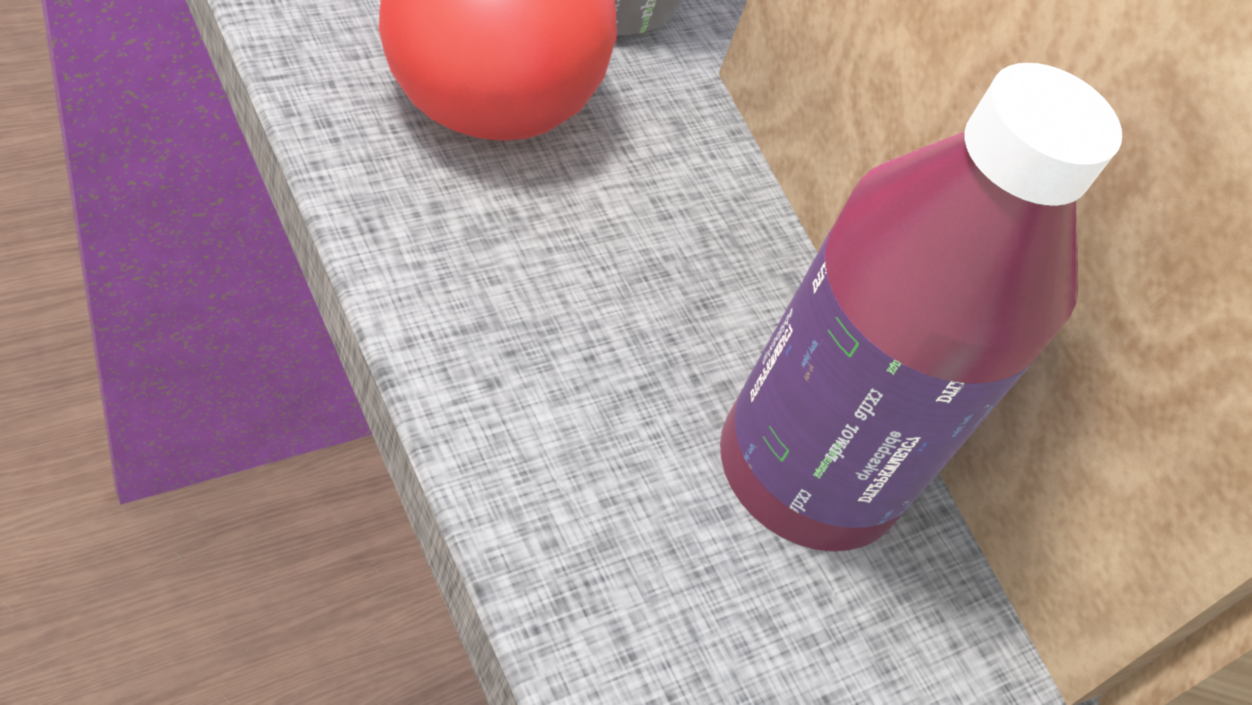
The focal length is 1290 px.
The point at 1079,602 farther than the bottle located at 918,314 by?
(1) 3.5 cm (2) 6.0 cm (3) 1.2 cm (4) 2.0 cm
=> 2
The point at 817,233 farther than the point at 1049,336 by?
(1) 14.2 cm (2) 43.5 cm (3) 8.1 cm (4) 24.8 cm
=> 1
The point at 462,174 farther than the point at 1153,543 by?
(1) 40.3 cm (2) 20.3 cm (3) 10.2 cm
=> 3
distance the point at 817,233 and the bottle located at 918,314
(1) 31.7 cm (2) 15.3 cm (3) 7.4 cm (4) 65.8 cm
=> 2
